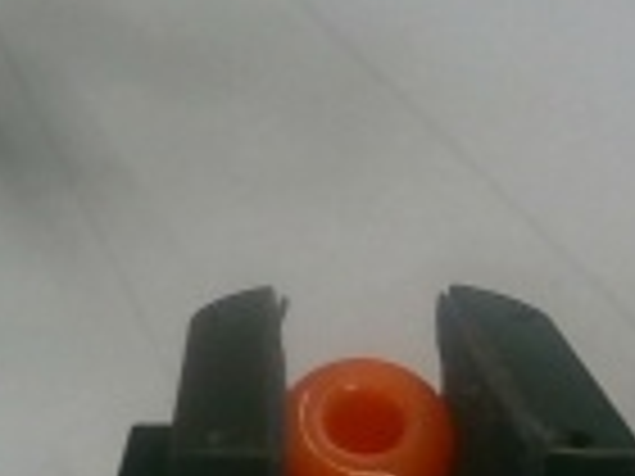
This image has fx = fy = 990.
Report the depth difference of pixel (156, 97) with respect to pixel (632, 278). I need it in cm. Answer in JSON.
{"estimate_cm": 6.9}
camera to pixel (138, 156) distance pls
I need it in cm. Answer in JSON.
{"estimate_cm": 26.5}
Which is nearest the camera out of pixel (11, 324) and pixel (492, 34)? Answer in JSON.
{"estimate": "pixel (11, 324)"}
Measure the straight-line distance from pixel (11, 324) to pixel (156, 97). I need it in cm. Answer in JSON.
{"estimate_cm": 9.3}
